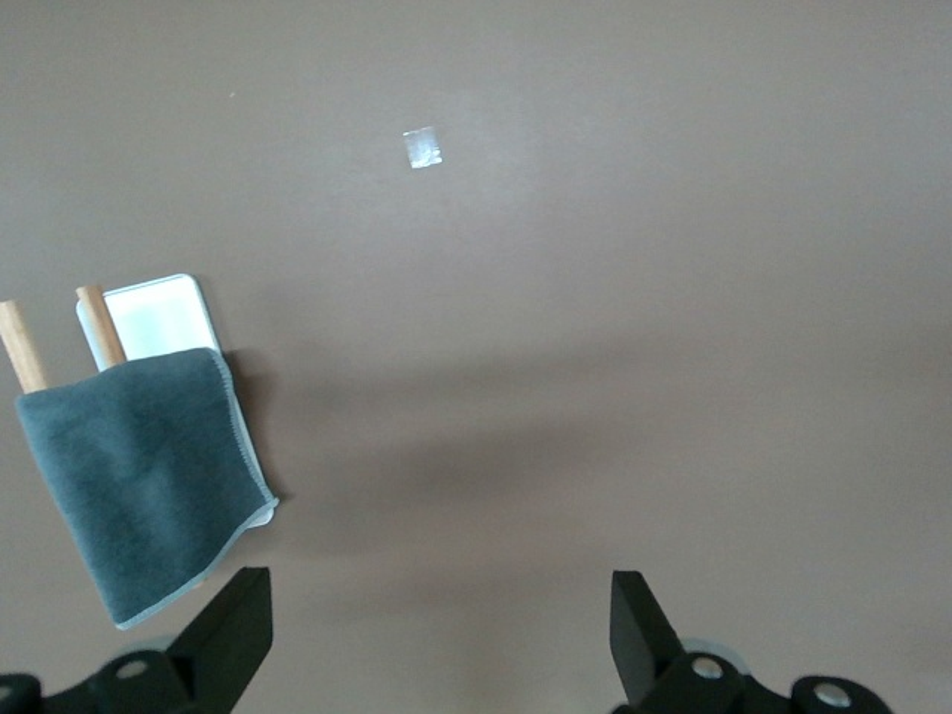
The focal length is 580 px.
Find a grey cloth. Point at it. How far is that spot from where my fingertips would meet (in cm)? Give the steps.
Where the fingertips would meet: at (444, 581), depth ≈ 16.4 cm
Grey cloth: at (146, 461), depth ≈ 42.7 cm
Forward = object depth - fingertip depth = 42.7 - 16.4 = 26.3 cm
Right of the fingertips ≈ -23.9 cm
Down from the fingertips ≈ 1.1 cm
Straight-line distance = sqrt(forward^2 + right^2 + down^2) = sqrt(26.3^2 + (-23.9)^2 + 1.1^2) = 35.6 cm
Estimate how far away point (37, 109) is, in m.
0.478
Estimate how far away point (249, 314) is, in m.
0.517
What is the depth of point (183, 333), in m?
0.516
